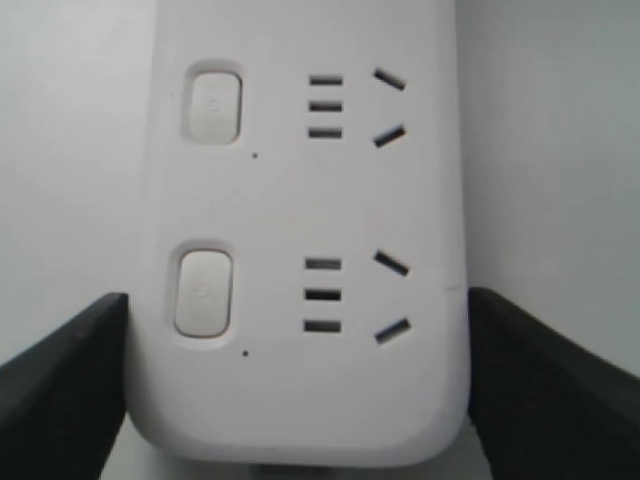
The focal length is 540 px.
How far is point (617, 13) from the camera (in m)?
0.157
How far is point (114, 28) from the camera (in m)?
0.158
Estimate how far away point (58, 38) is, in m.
0.158
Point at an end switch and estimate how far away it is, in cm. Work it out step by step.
Location: (203, 292)
Endpoints: (200, 338), (207, 249)
Apparent span = √((207 - 200)² + (338 - 249)²) = 89 px
Physical span ≈ 1.6 cm
Depth = focal length × physical span / apparent span = 540 × 1.6 / 89 = 9.7 cm
